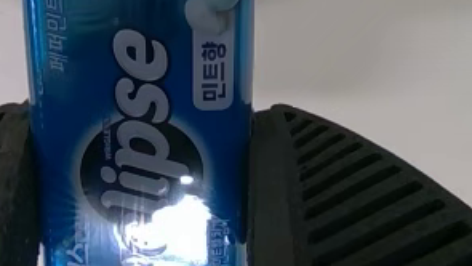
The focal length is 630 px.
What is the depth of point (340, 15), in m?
0.178
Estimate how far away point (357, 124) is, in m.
0.185
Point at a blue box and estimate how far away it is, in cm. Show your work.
Position in the image: (138, 16)
Opposite edges: (32, 134), (248, 132)
Size in pixels = √((248 − 32)² + (134 − 132)²) = 216 px
True size ≈ 3.6 cm
Depth = focal length × true size / size in pixels = 630 × 3.6 / 216 = 10.5 cm
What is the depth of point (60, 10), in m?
0.099
